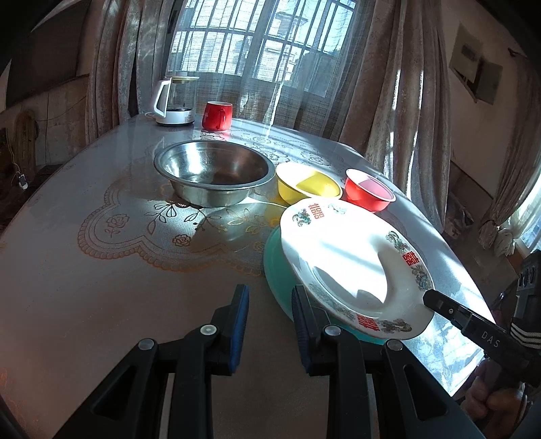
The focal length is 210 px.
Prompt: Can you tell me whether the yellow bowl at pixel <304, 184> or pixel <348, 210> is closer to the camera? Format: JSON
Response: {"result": "pixel <348, 210>"}

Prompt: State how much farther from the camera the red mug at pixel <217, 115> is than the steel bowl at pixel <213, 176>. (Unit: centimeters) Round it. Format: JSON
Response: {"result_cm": 18}

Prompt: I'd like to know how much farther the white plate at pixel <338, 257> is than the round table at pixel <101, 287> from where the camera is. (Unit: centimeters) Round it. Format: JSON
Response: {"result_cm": 9}

